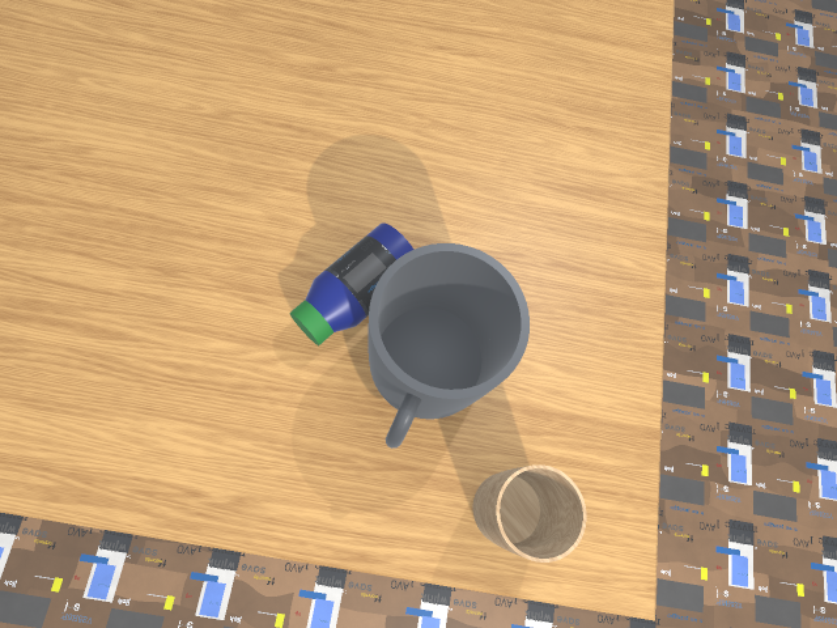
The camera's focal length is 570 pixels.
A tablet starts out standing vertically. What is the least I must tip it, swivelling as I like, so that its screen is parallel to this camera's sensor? Roughly 72°
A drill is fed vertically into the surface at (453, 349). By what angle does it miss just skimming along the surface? Roughly 90°
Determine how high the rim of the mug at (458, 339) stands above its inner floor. Roughly 0.101 m
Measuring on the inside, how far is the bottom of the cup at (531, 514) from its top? Roughly 0.075 m
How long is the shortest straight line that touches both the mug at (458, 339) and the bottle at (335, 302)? Roughly 0.006 m
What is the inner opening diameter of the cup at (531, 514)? Roughly 0.047 m
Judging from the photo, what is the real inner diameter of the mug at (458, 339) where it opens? Roughly 0.080 m
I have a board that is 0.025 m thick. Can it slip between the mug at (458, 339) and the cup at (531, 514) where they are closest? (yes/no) Yes
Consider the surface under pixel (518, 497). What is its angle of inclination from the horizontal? Roughly 0°
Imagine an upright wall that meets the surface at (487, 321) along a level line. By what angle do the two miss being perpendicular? Roughly 89°
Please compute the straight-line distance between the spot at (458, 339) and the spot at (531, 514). Roughly 0.130 m
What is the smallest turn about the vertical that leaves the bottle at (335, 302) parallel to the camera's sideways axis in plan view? Roughly 45°
